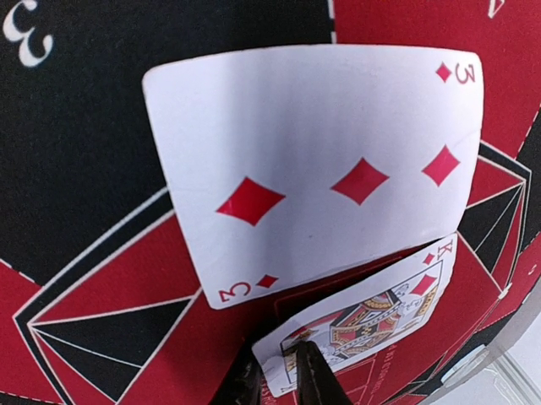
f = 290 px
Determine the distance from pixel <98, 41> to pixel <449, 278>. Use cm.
14.3 cm
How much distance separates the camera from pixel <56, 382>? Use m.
0.077 m
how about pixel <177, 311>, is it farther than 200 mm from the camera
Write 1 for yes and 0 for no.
0
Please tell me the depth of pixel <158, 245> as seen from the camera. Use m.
0.062 m
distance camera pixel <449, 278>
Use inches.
4.2 in
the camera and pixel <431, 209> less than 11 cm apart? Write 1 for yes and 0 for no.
1
